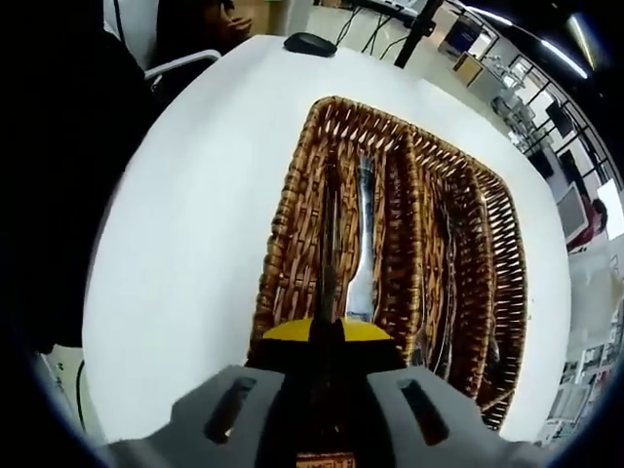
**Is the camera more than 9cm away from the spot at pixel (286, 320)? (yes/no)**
Yes

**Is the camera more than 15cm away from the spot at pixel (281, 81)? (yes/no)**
Yes

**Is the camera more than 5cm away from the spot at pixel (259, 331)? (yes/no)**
Yes

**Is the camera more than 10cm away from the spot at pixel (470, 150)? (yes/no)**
Yes

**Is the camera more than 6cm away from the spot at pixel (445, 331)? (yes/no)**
Yes

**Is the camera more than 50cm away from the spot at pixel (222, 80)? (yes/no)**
No

